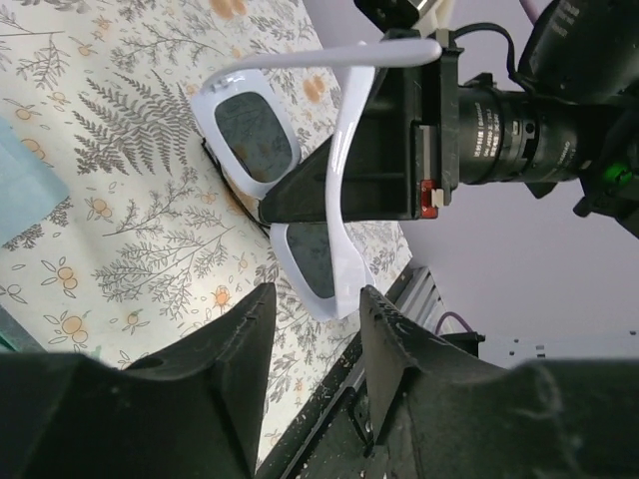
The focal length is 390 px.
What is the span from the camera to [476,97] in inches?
8.57

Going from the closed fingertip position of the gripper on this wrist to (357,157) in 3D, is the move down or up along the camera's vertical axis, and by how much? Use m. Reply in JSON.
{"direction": "up", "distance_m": 0.066}

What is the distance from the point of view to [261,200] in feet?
0.721

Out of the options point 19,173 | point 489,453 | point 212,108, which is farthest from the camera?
point 19,173

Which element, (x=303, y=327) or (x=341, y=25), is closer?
(x=303, y=327)

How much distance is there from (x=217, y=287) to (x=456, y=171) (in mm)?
256

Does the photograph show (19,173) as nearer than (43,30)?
Yes

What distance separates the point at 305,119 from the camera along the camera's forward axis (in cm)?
58.8

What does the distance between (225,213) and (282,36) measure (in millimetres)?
349

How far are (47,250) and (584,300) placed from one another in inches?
31.25

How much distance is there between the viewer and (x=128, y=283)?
1.007ft

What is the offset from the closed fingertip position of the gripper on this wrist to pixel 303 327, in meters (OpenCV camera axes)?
(-0.019, 0.080, 0.308)

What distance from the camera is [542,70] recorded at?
0.214m

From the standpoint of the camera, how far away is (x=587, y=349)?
0.402m

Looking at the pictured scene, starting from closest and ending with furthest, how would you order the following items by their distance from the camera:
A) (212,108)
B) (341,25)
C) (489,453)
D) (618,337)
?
(489,453), (212,108), (618,337), (341,25)

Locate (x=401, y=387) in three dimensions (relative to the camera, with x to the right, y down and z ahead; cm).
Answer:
(1.5, 2.6, 7.1)

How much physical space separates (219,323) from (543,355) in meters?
0.428

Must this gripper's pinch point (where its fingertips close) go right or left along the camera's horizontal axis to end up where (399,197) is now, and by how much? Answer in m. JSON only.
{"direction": "right", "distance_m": 0.044}

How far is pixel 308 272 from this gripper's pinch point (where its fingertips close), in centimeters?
7.6

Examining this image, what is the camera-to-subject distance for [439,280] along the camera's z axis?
0.813m

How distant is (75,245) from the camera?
284mm

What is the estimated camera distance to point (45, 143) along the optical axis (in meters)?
0.286

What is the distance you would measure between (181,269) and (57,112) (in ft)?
0.514

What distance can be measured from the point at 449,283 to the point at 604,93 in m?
0.636

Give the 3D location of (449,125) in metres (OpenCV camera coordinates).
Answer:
(0.067, -0.061, 0.201)

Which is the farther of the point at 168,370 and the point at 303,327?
the point at 303,327

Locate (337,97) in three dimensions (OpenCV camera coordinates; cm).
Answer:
(3.1, -26.2, 69.7)
